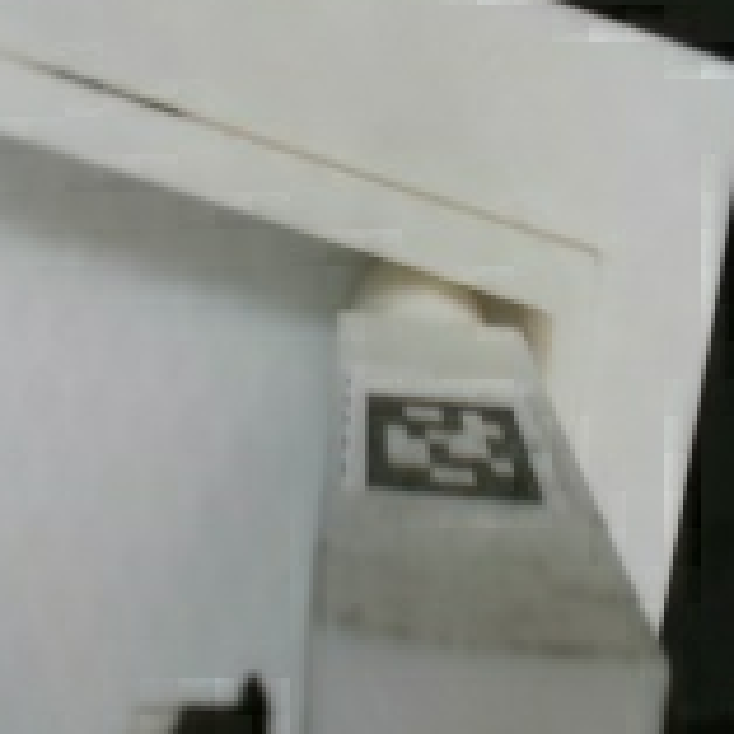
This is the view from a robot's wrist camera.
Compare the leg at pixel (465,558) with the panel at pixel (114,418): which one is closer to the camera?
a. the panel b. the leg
b
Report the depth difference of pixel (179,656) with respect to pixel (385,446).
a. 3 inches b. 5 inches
a
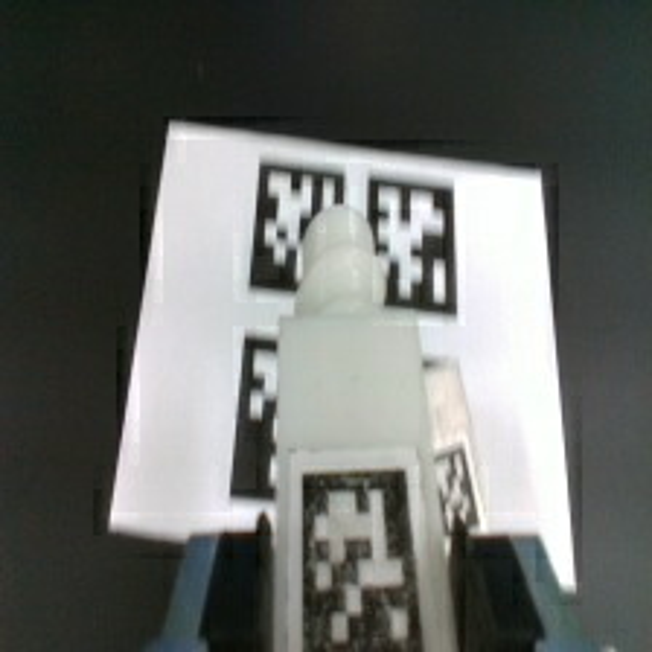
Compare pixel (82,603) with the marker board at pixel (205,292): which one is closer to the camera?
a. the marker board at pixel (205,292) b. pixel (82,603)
b
